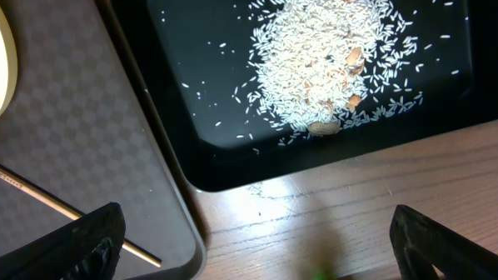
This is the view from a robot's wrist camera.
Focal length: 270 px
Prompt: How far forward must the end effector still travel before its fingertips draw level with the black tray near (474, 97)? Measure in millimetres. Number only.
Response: 156

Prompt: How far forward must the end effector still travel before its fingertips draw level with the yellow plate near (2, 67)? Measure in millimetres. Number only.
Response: 170

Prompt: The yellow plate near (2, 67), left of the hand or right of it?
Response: left

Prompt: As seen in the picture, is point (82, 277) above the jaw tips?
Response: no

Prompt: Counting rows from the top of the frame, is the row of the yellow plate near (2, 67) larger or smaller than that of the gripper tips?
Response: smaller

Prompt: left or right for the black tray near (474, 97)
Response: right

